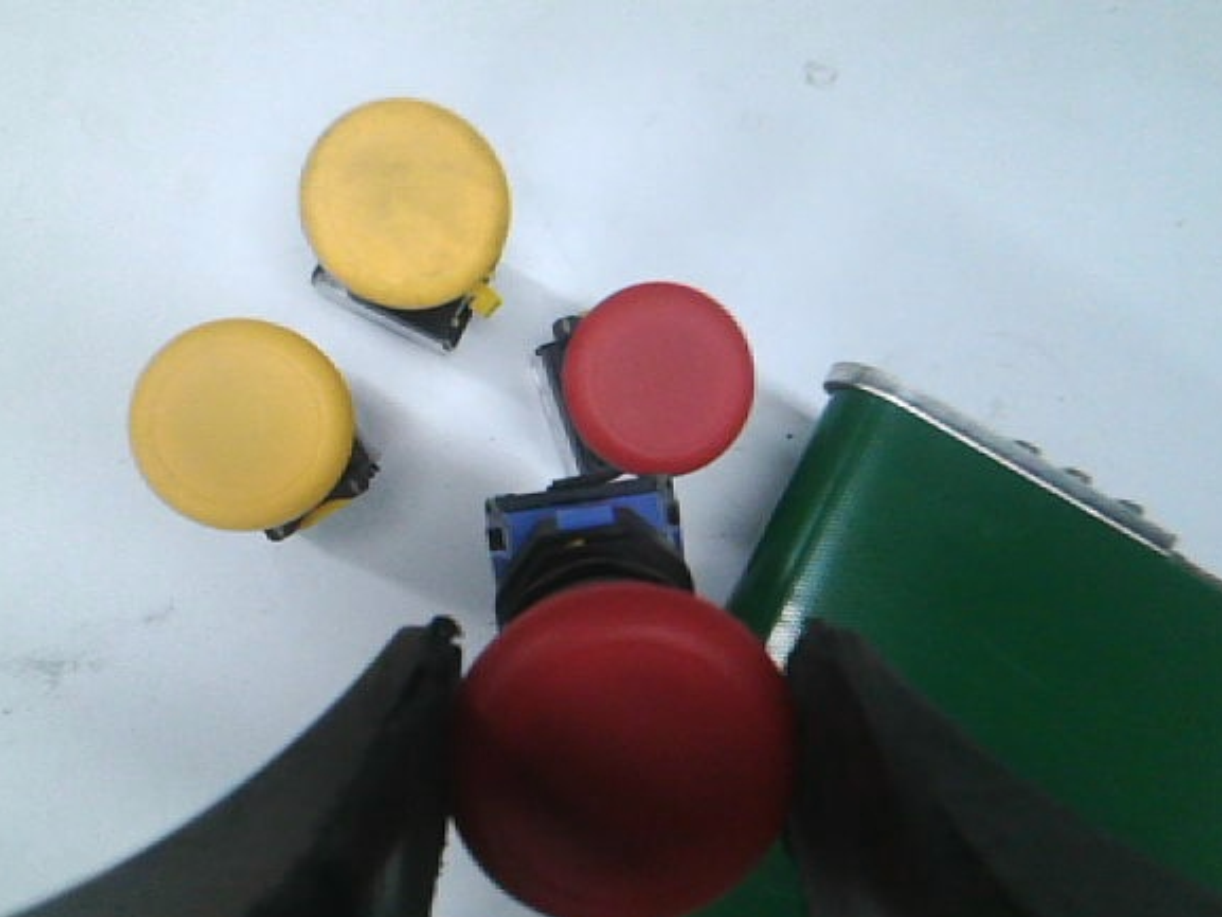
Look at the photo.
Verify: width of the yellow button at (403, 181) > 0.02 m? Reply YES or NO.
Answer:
YES
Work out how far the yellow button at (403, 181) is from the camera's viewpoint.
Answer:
Somewhere near 0.195 m.
